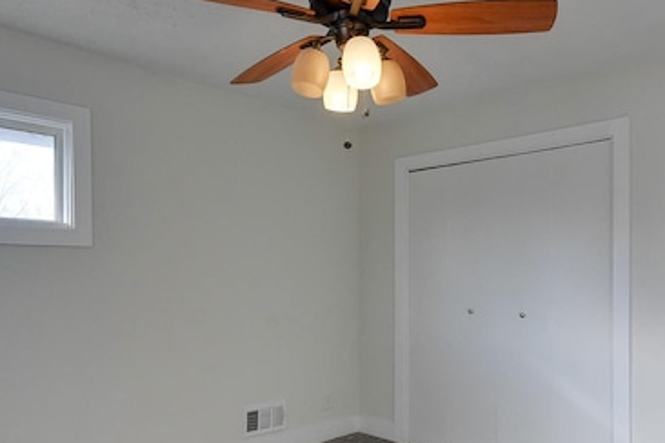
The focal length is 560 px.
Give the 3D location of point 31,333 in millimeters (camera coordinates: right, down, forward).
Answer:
(-1459, 558, 2854)

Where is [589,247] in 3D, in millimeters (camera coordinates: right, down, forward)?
(1478, 153, 3096)

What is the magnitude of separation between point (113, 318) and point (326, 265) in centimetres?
156

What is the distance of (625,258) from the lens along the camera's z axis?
2.89 metres

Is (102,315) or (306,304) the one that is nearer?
(102,315)

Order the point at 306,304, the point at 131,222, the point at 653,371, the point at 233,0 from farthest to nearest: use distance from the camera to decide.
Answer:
the point at 306,304, the point at 131,222, the point at 653,371, the point at 233,0

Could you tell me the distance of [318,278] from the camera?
412cm

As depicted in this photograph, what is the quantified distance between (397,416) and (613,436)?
157 cm

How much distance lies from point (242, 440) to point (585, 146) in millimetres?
2782

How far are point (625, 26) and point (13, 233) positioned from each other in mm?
3026

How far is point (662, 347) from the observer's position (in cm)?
272

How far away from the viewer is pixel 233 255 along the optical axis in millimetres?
3654

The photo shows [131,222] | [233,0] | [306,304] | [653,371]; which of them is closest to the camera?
[233,0]

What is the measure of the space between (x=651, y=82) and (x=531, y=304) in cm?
139

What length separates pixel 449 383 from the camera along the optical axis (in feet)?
12.3

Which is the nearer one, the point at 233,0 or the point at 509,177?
the point at 233,0

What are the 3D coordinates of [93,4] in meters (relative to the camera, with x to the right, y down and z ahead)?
(-1.00, -0.91, 2.59)

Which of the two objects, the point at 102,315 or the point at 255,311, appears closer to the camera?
the point at 102,315

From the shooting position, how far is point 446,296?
3.81 meters

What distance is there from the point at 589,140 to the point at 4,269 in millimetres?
3109

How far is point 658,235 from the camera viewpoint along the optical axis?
9.15ft

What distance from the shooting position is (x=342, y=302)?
4.26m

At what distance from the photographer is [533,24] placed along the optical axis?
171 cm
